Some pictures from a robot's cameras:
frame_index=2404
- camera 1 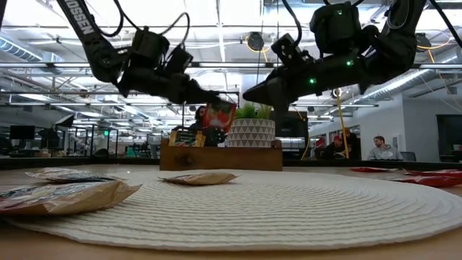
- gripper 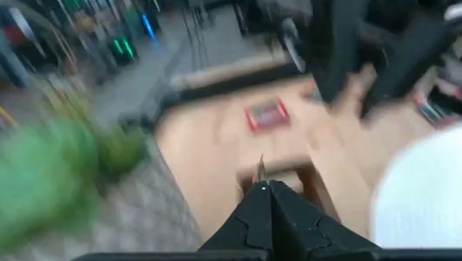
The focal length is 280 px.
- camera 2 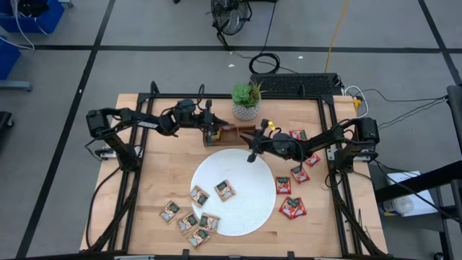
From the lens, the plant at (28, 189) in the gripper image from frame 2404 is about 0.161 m away.
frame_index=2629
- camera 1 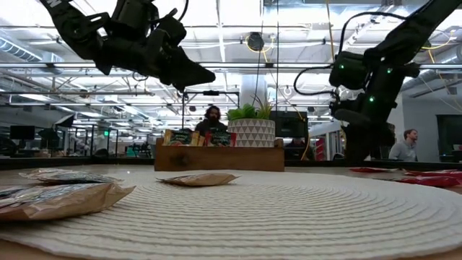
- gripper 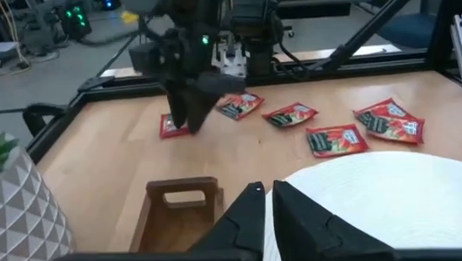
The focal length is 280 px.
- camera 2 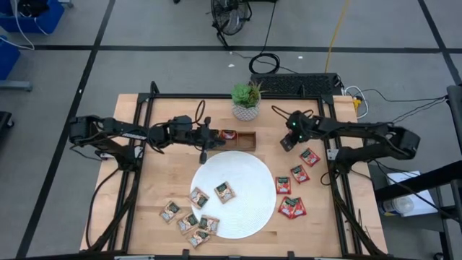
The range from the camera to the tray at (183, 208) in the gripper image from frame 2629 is 0.304 m.
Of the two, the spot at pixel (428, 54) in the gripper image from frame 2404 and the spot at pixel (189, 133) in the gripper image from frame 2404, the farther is the spot at pixel (189, 133) in the gripper image from frame 2404.
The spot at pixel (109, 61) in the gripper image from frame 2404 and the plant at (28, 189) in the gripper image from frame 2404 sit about 4.565 m from each other.
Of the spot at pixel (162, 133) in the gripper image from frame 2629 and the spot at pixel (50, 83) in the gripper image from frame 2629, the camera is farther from the spot at pixel (50, 83) in the gripper image from frame 2629.
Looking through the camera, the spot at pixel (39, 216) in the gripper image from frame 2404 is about 0.156 m away.
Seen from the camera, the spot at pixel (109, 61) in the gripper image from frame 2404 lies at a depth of 4.271 m.
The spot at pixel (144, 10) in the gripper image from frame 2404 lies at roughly 4.599 m from the camera.
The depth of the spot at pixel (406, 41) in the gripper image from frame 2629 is 1.665 m.
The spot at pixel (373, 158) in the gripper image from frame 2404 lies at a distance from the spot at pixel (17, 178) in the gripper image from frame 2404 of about 0.324 m.
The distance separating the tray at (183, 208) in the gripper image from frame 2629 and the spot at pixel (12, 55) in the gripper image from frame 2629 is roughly 4.372 m.
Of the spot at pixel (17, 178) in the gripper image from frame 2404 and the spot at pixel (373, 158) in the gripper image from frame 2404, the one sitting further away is the spot at pixel (373, 158) in the gripper image from frame 2404.
